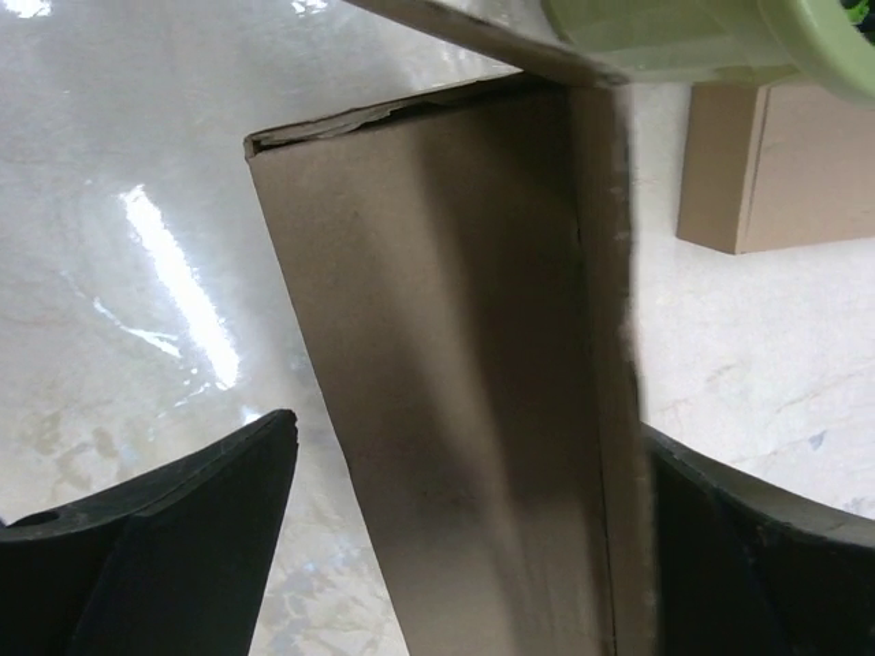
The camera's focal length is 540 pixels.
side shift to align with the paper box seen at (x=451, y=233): Right: 0.2 centimeters
